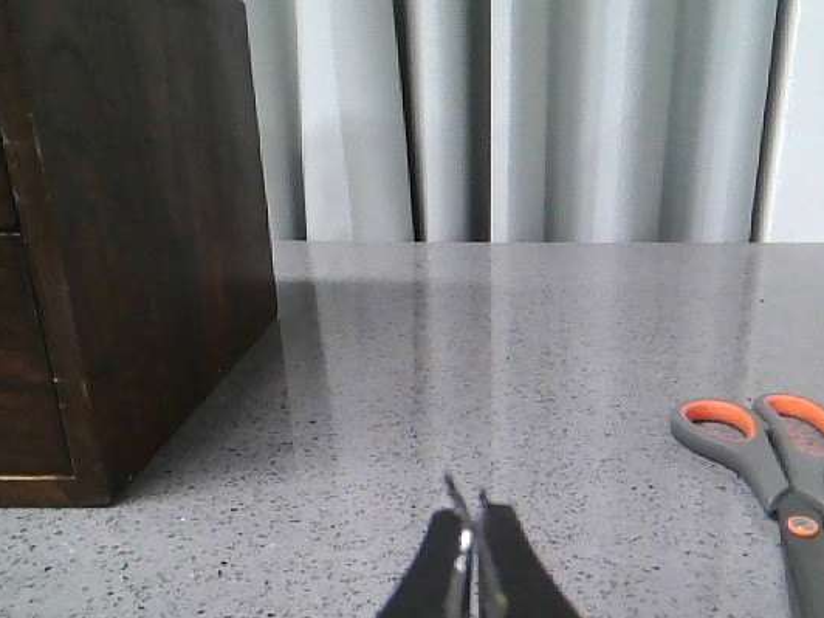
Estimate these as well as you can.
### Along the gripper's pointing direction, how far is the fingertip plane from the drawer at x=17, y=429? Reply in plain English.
The along-axis distance from the fingertips to the drawer at x=17, y=429 works out to 173 mm.

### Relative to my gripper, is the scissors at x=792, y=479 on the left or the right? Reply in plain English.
The lateral correction needed for the scissors at x=792, y=479 is to the right.

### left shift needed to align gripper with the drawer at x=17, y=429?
yes

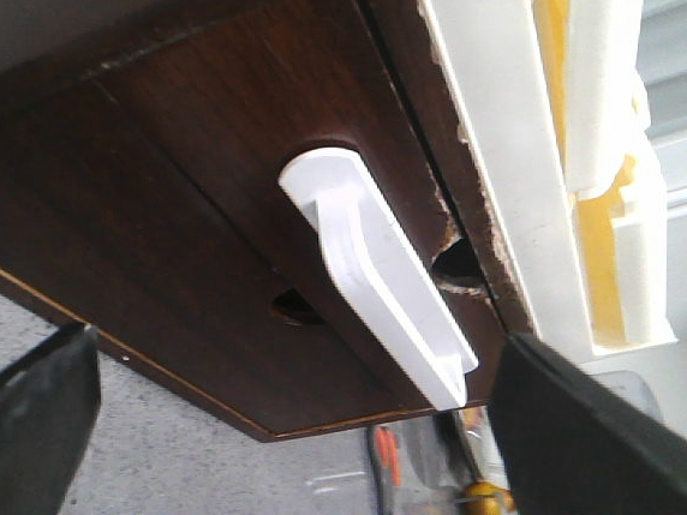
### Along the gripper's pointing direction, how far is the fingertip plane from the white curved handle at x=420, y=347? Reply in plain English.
The along-axis distance from the fingertips to the white curved handle at x=420, y=347 works out to 103 mm.

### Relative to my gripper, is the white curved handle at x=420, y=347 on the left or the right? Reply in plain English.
The lateral correction needed for the white curved handle at x=420, y=347 is to the right.

